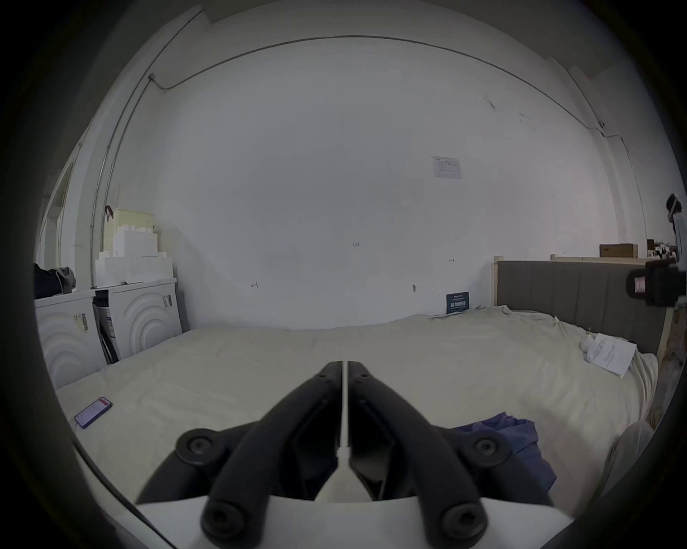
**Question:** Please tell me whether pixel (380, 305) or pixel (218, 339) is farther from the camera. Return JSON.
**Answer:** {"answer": "pixel (380, 305)"}

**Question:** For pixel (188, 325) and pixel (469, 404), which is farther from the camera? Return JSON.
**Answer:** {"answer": "pixel (188, 325)"}

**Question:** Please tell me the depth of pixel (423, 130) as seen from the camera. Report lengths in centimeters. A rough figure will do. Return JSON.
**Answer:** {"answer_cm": 113}

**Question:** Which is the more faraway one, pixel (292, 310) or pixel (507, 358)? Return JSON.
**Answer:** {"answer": "pixel (292, 310)"}

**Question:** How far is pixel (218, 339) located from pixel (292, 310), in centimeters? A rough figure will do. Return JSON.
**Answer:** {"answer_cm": 48}

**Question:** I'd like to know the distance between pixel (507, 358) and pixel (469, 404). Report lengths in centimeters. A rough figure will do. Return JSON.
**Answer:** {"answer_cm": 28}

